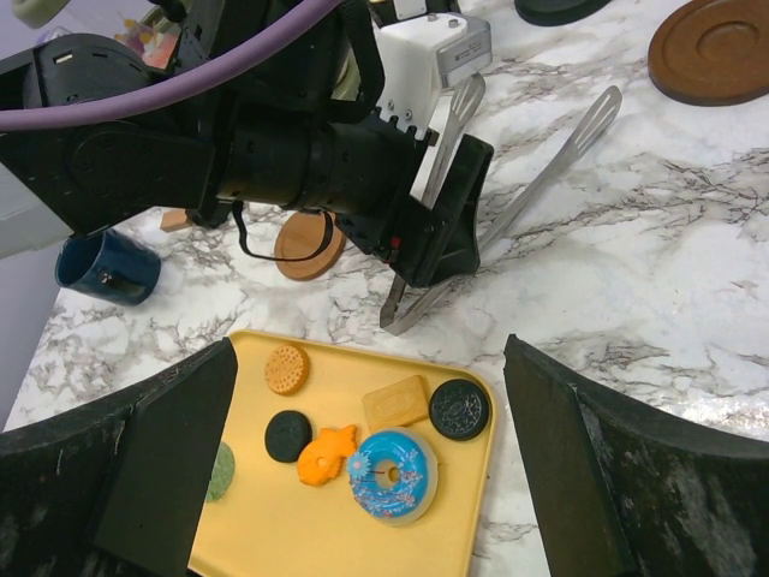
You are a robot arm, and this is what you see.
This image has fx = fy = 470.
To place the blue doughnut at the yellow tray @ (273, 528), the robot would have to move it horizontally to the left in the image.
Shifting the yellow tray @ (273, 528) onto where the orange fish biscuit @ (321, 459) is means going, along the camera's axes, 1.7 in to the right, 2.5 in up and 0.5 in back.
